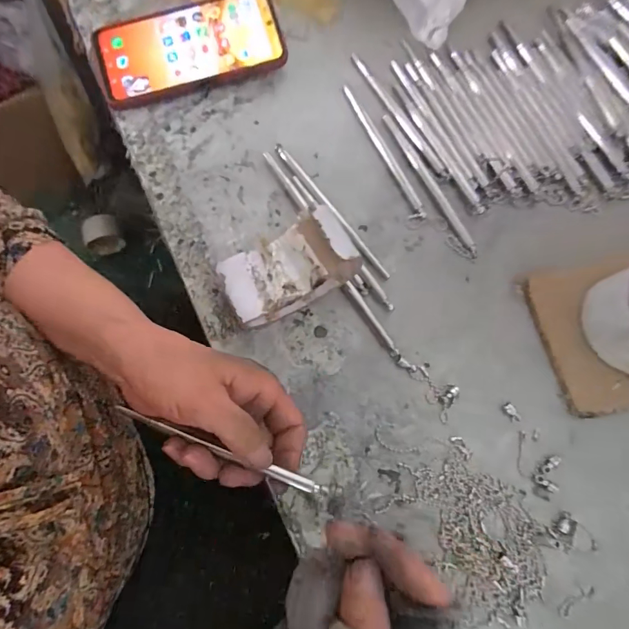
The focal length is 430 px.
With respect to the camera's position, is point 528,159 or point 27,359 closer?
point 27,359

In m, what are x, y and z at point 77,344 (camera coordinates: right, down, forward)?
(-0.150, 0.020, 0.254)

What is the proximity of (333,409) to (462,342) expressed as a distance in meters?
0.120

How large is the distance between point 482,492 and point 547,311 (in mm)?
155

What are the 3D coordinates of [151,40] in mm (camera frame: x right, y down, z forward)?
(-148, -243, 386)

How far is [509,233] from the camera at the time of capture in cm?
39.4

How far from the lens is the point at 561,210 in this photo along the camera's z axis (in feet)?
1.344

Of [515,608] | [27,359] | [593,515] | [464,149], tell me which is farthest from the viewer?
[464,149]

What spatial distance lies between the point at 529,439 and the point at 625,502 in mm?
83

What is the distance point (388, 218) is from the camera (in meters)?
0.387

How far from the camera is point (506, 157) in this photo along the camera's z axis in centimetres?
40.9

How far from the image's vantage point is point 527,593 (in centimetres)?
31.1

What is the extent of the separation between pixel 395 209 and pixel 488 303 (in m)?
0.111

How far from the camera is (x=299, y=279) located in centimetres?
32.2

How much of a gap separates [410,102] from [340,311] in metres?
0.209

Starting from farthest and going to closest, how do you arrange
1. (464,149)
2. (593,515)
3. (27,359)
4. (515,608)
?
(464,149), (593,515), (515,608), (27,359)

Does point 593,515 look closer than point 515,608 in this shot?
No

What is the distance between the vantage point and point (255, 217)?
1.215ft

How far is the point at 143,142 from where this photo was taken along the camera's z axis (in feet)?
1.225

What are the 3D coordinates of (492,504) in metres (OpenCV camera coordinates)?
(0.129, 0.142, 0.327)

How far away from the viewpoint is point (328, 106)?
407 millimetres

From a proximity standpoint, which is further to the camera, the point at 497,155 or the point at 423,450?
the point at 497,155

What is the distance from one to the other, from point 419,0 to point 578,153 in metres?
0.194
